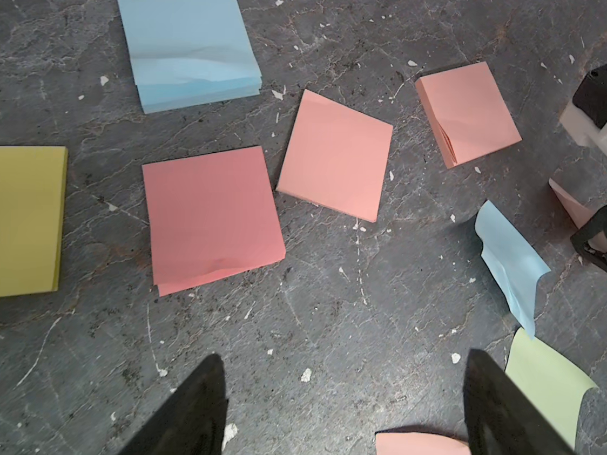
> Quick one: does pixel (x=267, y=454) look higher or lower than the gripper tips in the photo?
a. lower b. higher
a
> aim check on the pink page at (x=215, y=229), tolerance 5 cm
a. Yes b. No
b
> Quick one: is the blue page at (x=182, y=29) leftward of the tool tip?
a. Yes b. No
a
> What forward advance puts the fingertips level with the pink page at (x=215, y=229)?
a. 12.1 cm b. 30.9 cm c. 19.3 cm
a
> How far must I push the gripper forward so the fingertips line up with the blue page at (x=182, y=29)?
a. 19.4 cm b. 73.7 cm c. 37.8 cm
a
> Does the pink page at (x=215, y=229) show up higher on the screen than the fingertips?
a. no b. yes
b
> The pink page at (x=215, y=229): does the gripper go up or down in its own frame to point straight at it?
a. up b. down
b
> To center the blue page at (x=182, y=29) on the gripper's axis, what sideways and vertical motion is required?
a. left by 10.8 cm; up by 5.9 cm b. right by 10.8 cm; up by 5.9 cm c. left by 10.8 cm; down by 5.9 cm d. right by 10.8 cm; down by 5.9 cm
a
